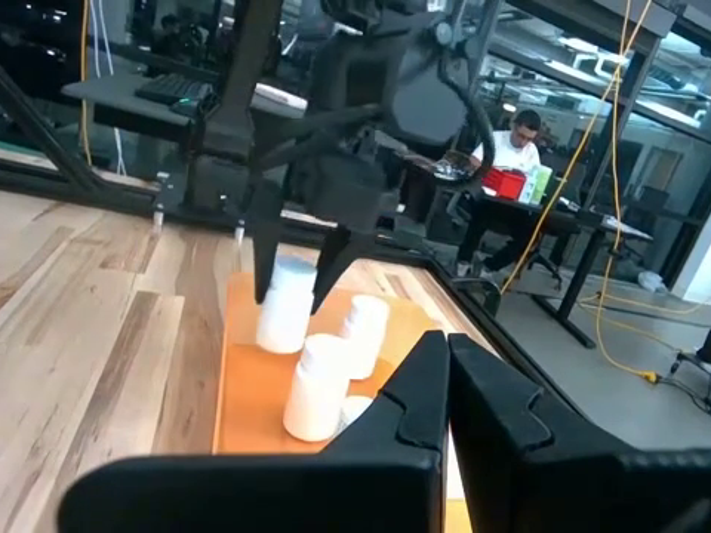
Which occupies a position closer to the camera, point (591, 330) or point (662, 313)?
point (591, 330)

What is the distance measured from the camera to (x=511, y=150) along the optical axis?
263.7cm

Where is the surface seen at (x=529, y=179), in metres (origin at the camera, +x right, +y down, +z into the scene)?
(0.981, -0.488, 2.615)

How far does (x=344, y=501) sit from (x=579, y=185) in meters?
3.931

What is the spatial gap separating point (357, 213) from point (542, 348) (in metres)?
2.813

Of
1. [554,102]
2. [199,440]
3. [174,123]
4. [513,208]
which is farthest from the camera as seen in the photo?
[554,102]

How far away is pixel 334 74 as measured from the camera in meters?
0.342

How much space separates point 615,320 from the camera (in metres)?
3.590

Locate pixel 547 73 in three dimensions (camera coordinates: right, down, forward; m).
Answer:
(1.456, -1.467, 3.500)

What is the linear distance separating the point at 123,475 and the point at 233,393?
1.227 ft

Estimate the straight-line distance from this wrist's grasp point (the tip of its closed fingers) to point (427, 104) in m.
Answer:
0.229

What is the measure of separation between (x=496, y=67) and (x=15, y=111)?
11.447 feet

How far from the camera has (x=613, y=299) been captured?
3.995m

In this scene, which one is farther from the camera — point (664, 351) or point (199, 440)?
point (664, 351)

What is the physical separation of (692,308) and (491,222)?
2.784m

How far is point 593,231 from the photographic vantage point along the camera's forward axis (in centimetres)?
302.1

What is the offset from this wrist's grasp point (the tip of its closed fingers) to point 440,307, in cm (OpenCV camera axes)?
(10.0, 3.9, 57.0)

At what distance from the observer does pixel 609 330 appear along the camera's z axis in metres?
3.350

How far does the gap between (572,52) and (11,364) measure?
4.025m

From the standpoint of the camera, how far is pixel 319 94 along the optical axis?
1.149 ft

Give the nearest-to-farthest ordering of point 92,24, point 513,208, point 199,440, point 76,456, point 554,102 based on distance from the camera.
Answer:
point 76,456, point 199,440, point 513,208, point 92,24, point 554,102

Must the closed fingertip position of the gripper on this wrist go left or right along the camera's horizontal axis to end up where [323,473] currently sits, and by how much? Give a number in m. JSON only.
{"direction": "left", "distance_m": 0.025}

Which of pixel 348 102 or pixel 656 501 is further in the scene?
pixel 348 102

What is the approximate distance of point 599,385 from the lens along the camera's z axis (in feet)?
8.408

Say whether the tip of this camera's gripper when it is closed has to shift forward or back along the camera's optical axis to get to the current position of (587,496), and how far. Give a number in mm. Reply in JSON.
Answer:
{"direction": "back", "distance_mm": 67}

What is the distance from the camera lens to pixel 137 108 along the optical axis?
111.5cm

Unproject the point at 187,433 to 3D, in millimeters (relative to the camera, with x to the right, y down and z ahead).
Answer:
(-113, 114, 341)
